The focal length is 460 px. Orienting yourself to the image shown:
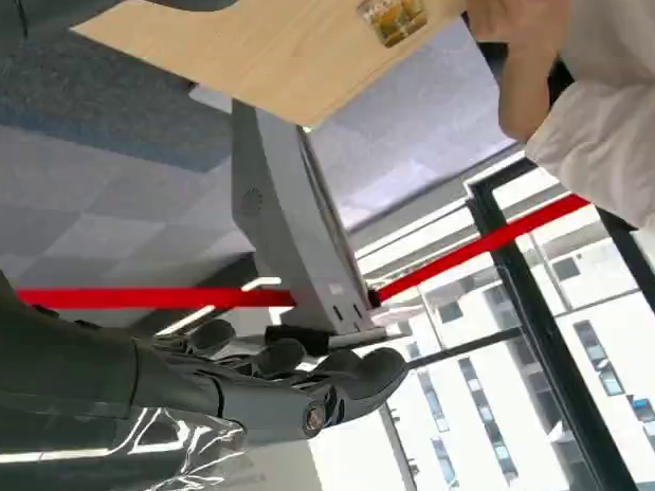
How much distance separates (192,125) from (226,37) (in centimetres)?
146.2

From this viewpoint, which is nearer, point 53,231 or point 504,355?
point 53,231

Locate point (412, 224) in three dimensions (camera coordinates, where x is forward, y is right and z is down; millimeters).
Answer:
(3731, 663, -164)

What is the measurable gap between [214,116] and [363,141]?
0.972 metres

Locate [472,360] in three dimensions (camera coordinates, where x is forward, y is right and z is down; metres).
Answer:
(3.556, 1.080, 0.865)

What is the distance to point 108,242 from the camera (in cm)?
252.7

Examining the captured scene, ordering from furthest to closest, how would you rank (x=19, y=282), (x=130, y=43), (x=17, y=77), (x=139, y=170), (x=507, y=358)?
1. (x=507, y=358)
2. (x=19, y=282)
3. (x=139, y=170)
4. (x=17, y=77)
5. (x=130, y=43)

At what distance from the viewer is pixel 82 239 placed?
2379mm

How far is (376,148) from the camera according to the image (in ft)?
8.839

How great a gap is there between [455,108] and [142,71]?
1.732 meters

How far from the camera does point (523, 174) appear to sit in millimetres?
3552

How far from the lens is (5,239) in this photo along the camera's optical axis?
6.925ft

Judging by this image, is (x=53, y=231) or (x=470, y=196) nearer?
(x=53, y=231)

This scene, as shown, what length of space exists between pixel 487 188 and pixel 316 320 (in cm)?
276.6

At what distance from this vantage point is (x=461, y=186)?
3.612 m

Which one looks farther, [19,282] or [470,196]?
[470,196]

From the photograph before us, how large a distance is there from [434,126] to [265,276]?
5.561ft

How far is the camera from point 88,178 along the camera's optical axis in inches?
74.58

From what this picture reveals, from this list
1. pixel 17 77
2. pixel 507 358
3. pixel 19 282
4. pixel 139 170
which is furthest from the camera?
pixel 507 358

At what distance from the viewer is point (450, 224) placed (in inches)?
152.26

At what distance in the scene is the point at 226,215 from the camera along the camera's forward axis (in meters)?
2.746

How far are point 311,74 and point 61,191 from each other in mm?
1770

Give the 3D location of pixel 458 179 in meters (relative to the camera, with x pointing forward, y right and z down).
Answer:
(3.608, 0.990, -0.505)
